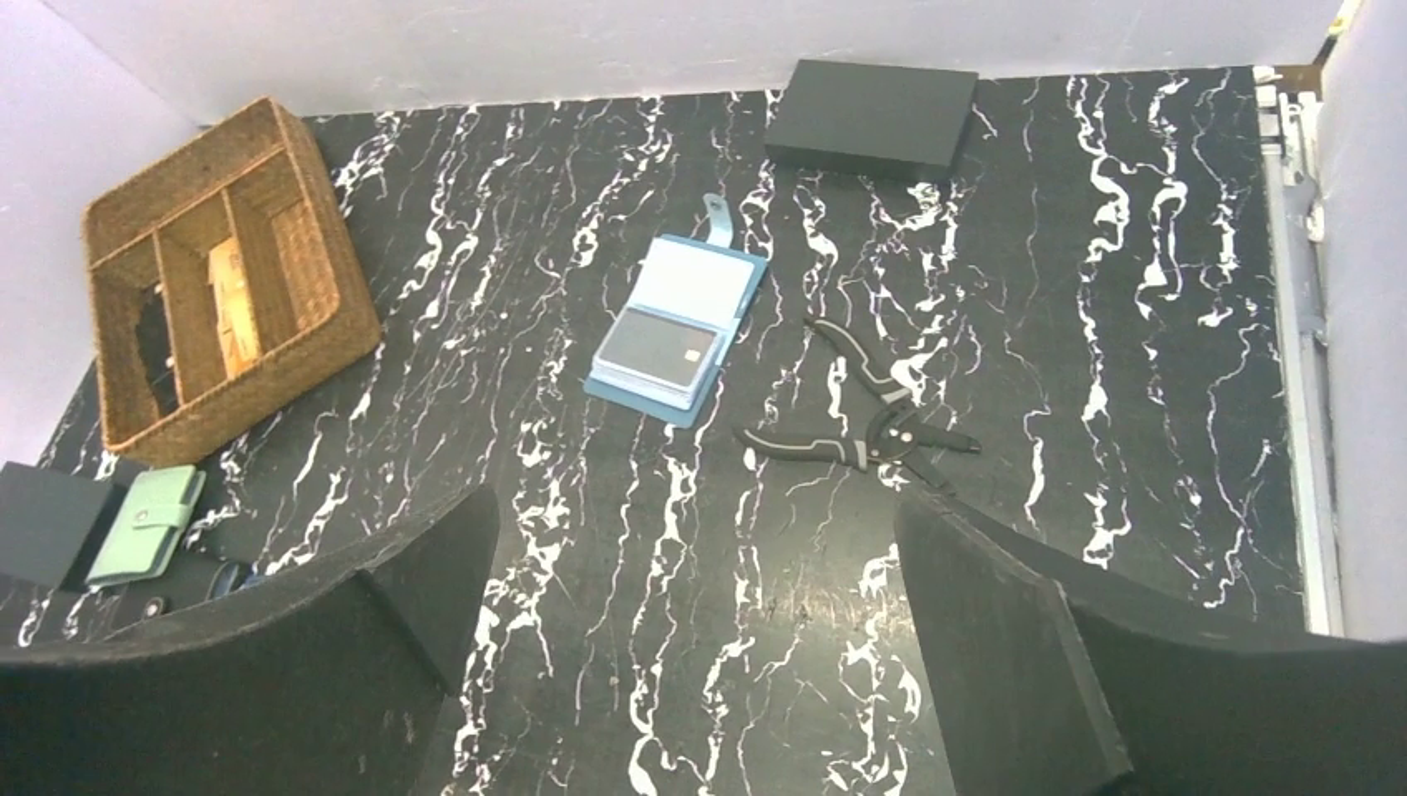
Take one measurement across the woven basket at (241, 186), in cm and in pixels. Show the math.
True size ≈ 27.2 cm
Edge pixels: (99, 360), (337, 212)
Size in the image = √((337 - 99)² + (360 - 212)²) = 280 px
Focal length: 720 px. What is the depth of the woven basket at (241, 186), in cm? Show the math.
Distance from the camera = focal length · true size / size in the image = 720 · 27.2 / 280 = 69.9 cm
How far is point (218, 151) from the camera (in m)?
0.795
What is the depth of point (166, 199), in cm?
80.7
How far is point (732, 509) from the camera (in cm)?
52.9
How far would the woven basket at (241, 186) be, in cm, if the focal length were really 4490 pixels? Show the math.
Distance from the camera = focal length · true size / size in the image = 4490 · 27.2 / 280 = 436.2 cm
